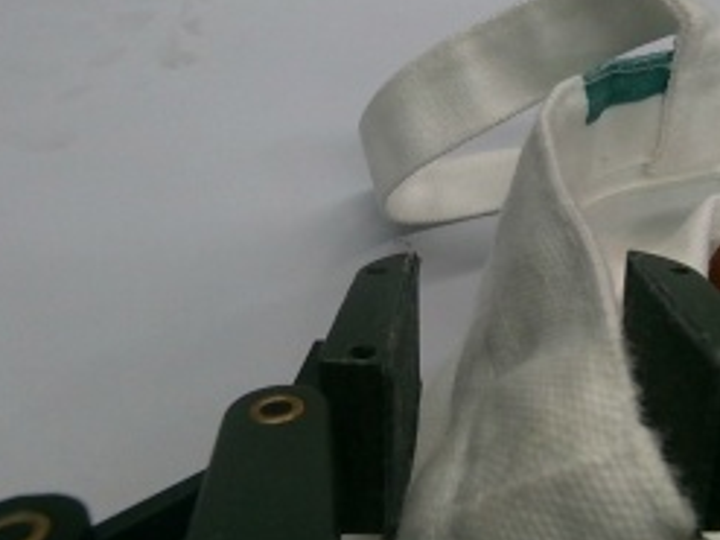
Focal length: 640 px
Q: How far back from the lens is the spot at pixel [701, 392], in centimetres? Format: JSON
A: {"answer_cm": 6.9}
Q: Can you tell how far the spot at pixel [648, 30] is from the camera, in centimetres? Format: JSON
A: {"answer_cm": 13.8}
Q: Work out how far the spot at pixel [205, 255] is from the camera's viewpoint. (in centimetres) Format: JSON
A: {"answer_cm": 18.1}
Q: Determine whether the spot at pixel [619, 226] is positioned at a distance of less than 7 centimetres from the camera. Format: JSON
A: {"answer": false}
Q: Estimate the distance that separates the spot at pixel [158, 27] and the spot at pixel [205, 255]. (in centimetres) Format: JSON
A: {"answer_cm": 11.9}
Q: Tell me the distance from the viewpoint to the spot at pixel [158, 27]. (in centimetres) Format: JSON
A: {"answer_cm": 25.4}
